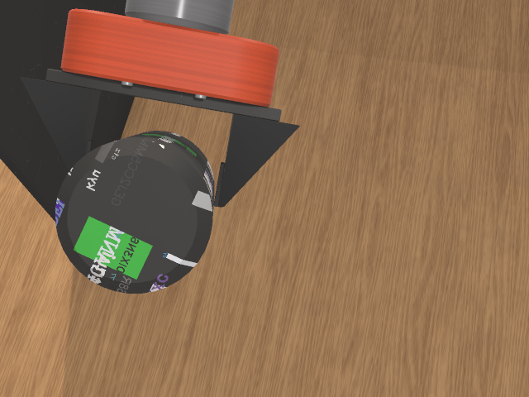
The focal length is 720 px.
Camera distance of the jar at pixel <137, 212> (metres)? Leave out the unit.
0.284
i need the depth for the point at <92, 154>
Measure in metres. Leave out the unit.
0.284
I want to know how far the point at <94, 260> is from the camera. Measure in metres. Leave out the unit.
0.285
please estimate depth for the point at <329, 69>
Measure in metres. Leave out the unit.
1.585
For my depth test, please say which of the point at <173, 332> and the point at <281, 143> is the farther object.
point at <173, 332>
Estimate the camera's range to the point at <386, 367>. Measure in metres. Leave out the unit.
1.289
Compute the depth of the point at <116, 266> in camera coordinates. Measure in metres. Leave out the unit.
0.286
